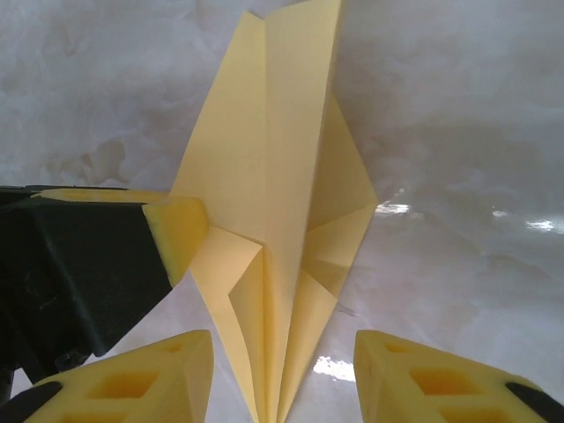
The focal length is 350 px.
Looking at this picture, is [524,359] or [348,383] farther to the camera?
[348,383]

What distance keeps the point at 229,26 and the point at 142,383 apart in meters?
0.17

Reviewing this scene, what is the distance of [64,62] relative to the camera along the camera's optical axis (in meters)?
0.22

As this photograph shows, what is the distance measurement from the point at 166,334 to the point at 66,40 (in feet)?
0.64

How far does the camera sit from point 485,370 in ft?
0.22

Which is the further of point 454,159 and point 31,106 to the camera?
point 31,106

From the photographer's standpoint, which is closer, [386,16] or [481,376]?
[481,376]

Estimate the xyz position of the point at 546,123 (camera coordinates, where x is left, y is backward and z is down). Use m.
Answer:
(-0.094, -0.122, -0.032)

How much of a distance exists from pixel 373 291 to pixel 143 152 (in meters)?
0.15

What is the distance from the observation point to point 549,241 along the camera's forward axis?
0.12 meters

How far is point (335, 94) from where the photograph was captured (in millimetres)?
152

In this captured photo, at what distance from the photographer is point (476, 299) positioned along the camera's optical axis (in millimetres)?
132

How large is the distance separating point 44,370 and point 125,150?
130mm

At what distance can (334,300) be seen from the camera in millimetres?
153

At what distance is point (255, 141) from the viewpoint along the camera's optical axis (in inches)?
6.61

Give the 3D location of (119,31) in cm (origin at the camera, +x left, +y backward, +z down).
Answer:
(9.6, -20.2, -10.8)

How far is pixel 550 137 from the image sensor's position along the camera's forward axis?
12.1cm
